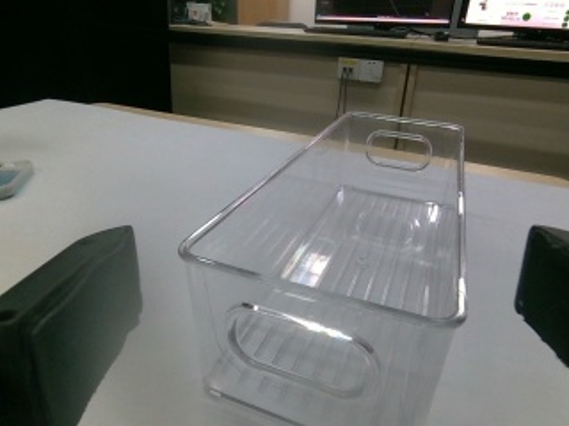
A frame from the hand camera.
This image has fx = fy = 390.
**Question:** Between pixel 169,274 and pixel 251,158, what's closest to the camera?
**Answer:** pixel 169,274

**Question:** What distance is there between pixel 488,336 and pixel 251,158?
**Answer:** 29.8 cm

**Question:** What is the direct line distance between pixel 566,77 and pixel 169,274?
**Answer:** 116.9 cm

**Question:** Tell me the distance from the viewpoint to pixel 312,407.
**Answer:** 16.0 cm

